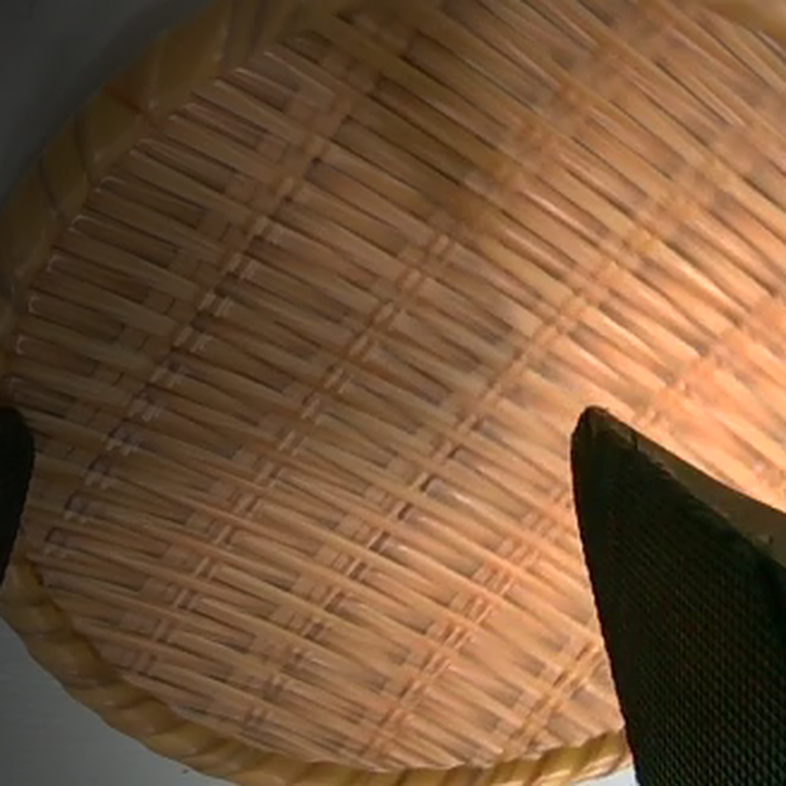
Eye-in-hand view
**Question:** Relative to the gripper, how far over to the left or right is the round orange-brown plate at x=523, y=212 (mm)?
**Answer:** 38 mm to the right

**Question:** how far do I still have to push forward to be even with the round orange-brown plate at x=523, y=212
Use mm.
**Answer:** about 31 mm

